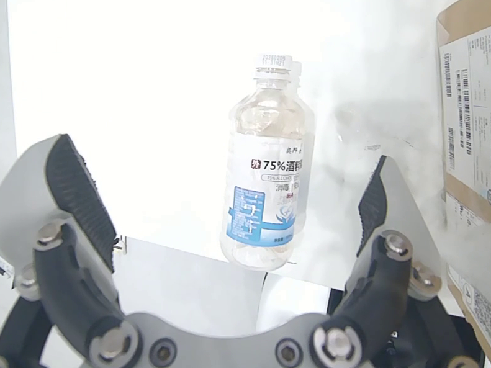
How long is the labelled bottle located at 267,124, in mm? 176
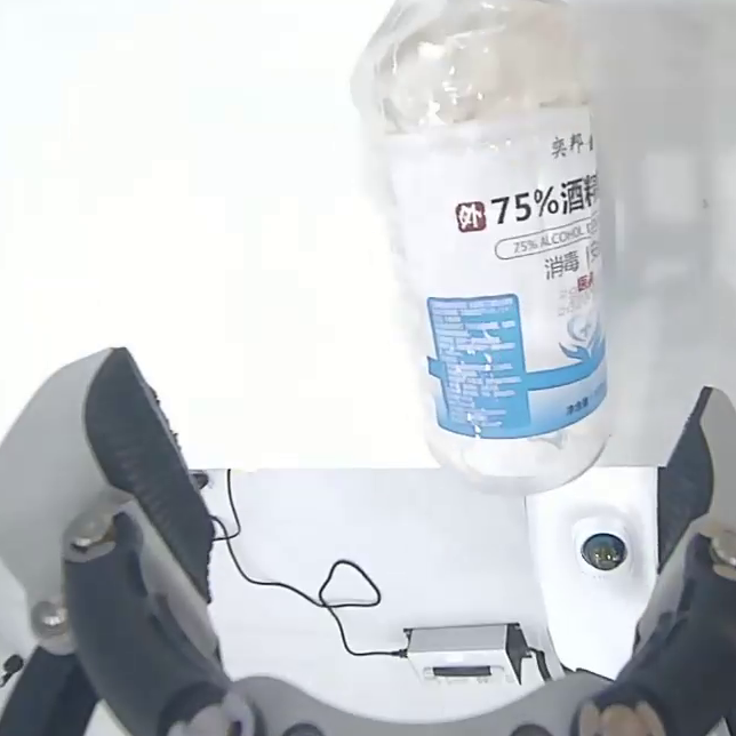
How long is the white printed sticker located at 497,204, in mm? 88
